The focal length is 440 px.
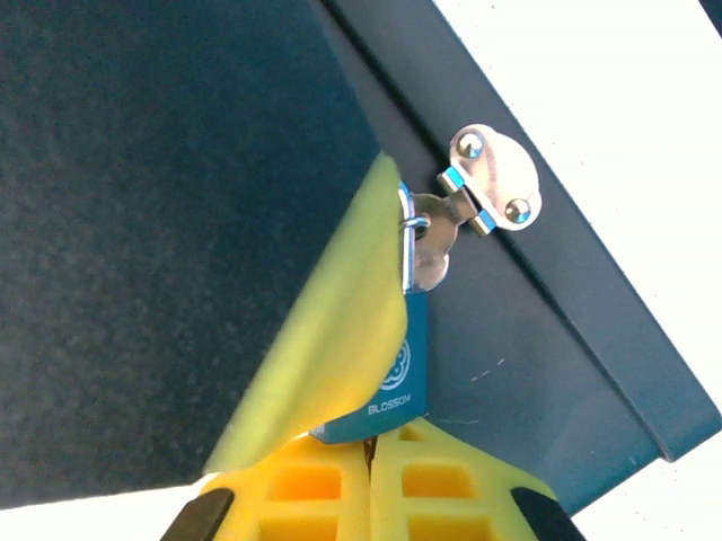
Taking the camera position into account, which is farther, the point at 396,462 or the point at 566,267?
the point at 566,267

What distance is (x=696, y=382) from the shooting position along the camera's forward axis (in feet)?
0.97

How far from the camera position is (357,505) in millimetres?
60

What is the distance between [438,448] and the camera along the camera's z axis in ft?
0.25

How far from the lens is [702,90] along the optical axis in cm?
32.9

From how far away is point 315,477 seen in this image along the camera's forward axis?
71 millimetres

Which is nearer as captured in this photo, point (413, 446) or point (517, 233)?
point (413, 446)

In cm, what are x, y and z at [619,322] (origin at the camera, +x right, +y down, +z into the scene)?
(16.2, 3.0, 27.6)

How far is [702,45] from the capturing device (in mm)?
331

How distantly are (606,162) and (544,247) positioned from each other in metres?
0.09

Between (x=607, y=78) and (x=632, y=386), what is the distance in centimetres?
20.4

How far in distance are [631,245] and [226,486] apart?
0.31 m

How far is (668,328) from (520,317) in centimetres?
12.9

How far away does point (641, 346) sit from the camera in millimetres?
281

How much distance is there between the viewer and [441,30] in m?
0.24

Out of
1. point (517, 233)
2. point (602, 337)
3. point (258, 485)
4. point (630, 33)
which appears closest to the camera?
point (258, 485)

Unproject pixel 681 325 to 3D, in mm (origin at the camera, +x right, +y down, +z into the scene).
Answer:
(223, 35, 305)

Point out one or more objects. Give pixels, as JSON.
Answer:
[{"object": "padlock", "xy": [403, 366]}, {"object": "box", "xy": [169, 169]}, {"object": "hasp", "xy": [493, 186]}]
